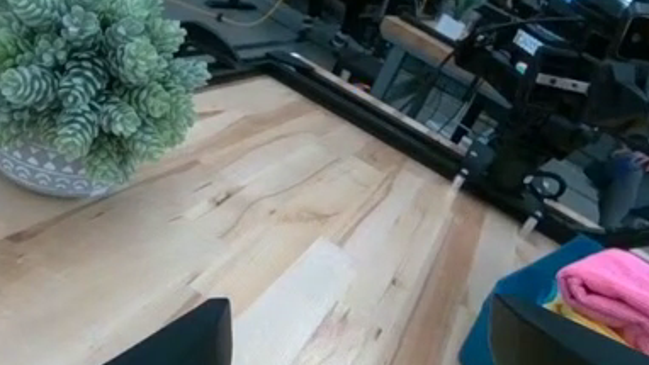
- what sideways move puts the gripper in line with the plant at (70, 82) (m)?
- left by 0.134 m
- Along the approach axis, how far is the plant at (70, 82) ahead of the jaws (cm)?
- 19.6 cm
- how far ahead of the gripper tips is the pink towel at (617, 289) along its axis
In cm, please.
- 23.6 cm
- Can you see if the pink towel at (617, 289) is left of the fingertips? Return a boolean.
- false
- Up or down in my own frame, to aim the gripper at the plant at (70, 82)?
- up
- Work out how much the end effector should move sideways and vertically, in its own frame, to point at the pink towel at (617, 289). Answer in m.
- right by 0.199 m and down by 0.112 m
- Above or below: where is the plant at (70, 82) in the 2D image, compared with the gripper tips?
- above
